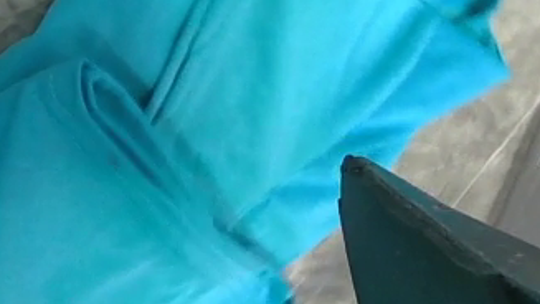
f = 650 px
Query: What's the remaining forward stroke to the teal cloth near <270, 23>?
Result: 0.119 m
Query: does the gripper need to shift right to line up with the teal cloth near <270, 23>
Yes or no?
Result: yes
